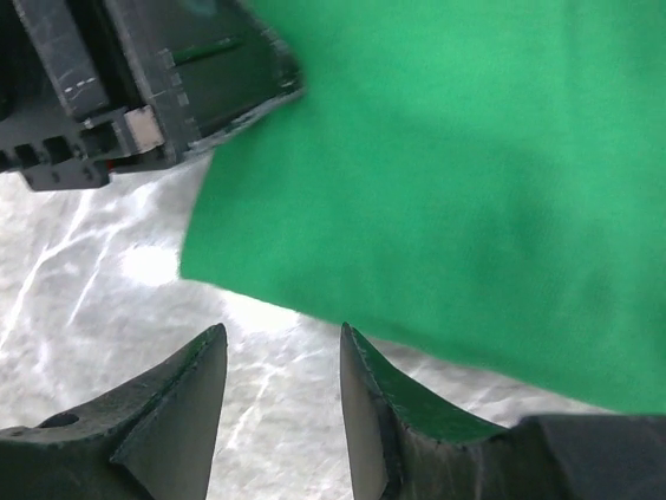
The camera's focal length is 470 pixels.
Hey, is the hand aimed at the green cloth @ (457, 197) to within about 30 mm? Answer in JSON. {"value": false}
Is the green cloth beyond where the jaws end up after a 27 mm advance along their pointing direction? Answer in JSON. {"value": true}
